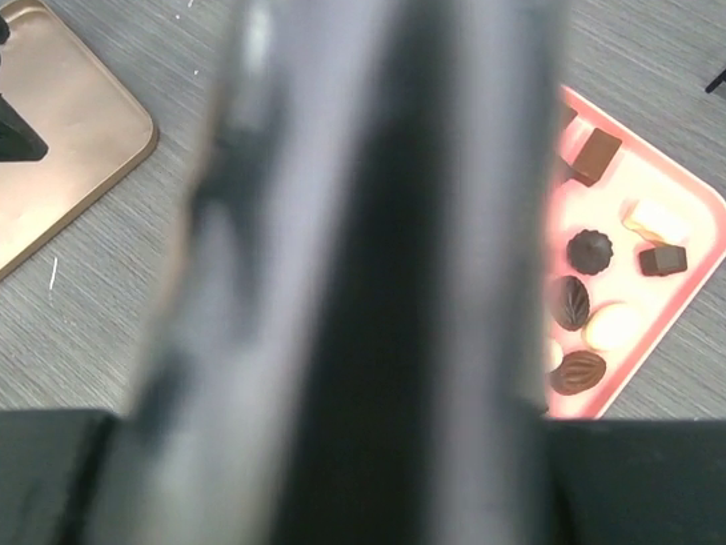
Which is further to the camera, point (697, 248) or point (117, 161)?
point (117, 161)

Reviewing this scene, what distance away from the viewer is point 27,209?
385 mm

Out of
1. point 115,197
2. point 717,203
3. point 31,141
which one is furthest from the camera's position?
point 115,197

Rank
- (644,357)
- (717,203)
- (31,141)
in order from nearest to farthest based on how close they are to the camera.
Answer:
1. (31,141)
2. (644,357)
3. (717,203)

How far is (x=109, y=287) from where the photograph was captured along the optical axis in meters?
0.37

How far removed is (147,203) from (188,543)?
0.37 meters

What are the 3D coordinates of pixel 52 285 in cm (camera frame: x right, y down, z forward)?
(-22.5, 1.0, 37.1)

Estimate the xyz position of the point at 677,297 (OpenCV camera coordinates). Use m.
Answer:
(0.207, 0.017, 0.343)

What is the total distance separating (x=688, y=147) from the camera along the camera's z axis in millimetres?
374

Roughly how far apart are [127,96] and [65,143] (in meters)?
0.06

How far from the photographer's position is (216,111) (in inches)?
15.78

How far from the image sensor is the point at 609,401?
327mm

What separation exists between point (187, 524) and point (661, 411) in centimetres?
35.3

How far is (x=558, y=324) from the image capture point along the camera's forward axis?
342 mm

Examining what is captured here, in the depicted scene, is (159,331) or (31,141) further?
(159,331)

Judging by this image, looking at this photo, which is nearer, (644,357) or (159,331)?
(644,357)

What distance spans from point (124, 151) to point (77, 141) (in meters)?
0.04

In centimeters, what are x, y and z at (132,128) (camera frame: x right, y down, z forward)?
(-17.7, -11.1, 39.7)

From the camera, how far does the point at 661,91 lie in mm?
385

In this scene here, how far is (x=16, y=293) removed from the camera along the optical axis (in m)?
0.37

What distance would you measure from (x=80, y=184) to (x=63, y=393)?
0.505ft

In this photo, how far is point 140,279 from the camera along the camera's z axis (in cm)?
36.9

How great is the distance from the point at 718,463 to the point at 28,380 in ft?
1.37
